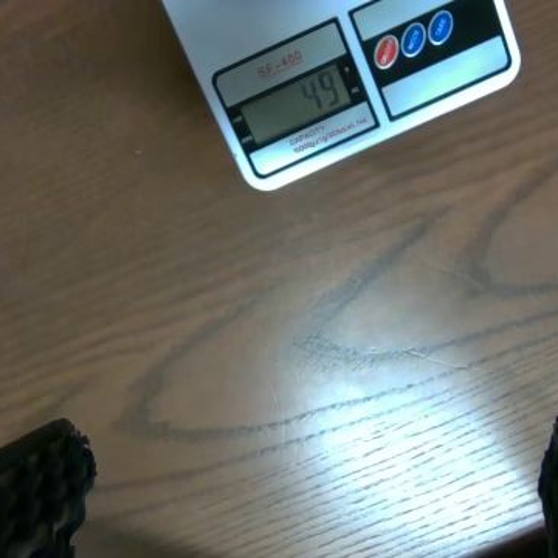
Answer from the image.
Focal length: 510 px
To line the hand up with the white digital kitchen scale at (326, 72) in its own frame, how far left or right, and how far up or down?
You'd move 0.3 centimeters to the right and 5.5 centimeters up.
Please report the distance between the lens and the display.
I'd estimate 24.9 centimeters.
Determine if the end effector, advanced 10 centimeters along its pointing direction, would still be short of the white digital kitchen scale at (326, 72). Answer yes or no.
yes
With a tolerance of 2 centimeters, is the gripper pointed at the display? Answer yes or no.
no
